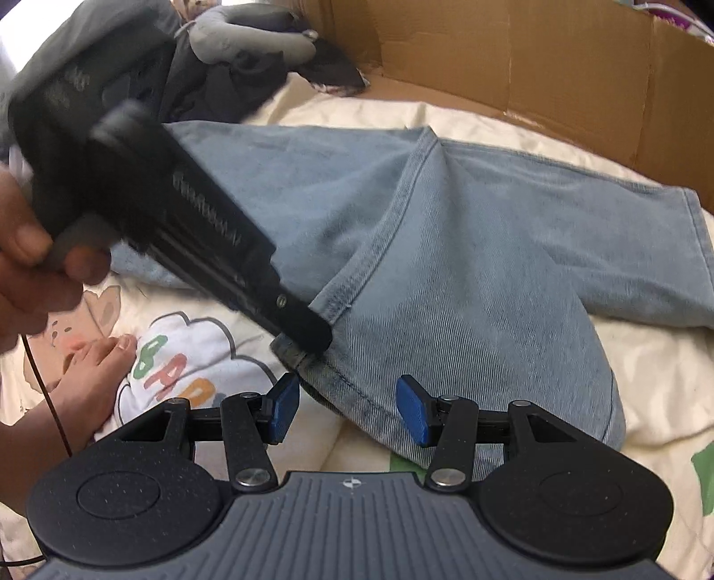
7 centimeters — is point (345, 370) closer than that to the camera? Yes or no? no
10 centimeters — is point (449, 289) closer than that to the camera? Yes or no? no
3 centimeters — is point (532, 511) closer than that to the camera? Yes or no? no
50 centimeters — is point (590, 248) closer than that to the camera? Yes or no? yes
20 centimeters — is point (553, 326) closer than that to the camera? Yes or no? yes
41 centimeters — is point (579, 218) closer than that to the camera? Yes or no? yes
